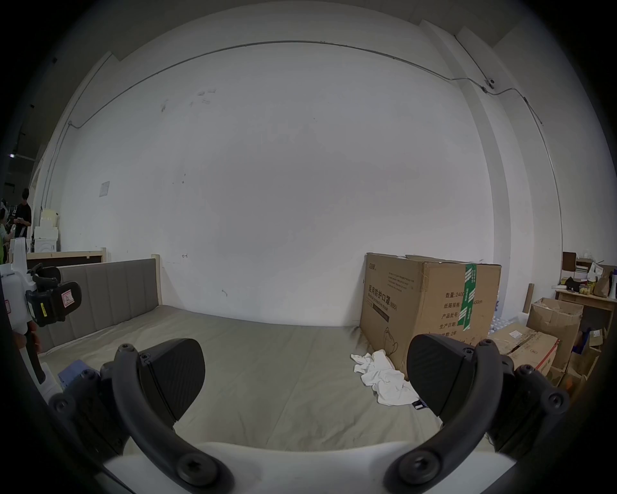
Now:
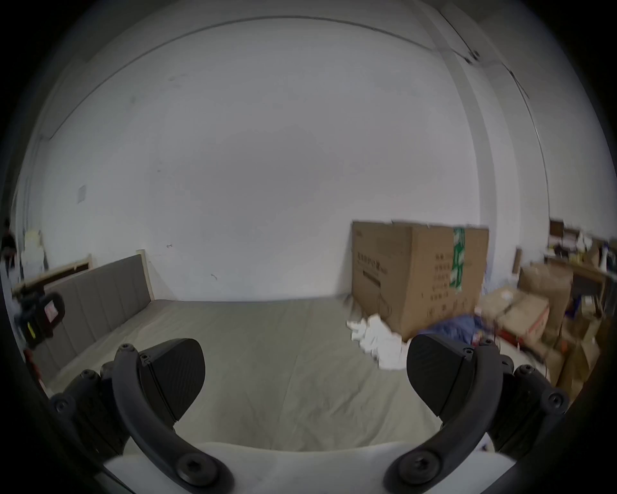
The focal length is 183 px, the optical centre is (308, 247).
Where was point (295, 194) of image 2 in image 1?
[313, 222]
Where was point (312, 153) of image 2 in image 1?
[332, 183]
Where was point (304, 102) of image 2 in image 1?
[328, 132]
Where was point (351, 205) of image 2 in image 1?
[366, 237]
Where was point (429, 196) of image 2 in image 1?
[444, 233]
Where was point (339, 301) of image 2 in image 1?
[346, 333]
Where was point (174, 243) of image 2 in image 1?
[189, 254]
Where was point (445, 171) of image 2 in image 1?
[461, 207]
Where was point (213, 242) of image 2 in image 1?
[227, 260]
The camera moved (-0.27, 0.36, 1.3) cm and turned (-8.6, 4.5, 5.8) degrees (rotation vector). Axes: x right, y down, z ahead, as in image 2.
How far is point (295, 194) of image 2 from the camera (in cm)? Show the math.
In image 1: (313, 222)
Lens distortion: small
Without the rotation = (313, 222) rotated by (8.6, -4.5, -5.8) degrees = (294, 194)
Parallax in x = 294 − 295 = -1 px, too small to triangulate
Depth ≈ 108.4 cm
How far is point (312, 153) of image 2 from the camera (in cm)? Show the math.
In image 1: (332, 183)
Lens distortion: too large to triangulate
Depth ≈ 105.3 cm
